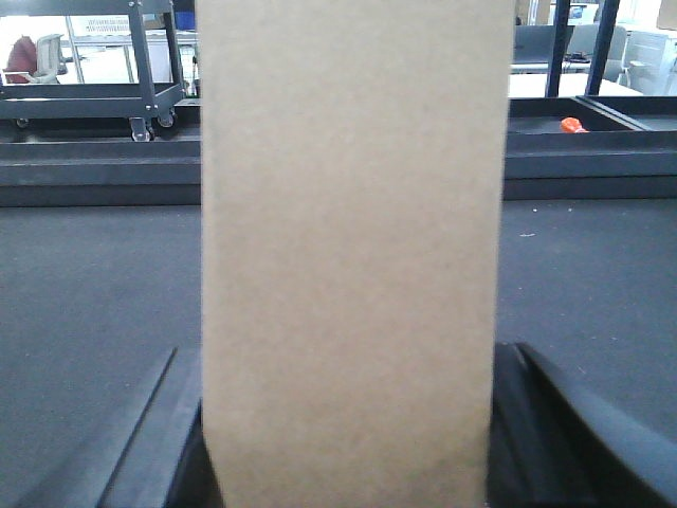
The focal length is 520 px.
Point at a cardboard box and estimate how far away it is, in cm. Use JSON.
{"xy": [349, 212], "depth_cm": 8.4}
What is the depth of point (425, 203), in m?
0.08
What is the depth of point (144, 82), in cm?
154.8
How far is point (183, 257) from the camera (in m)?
0.77
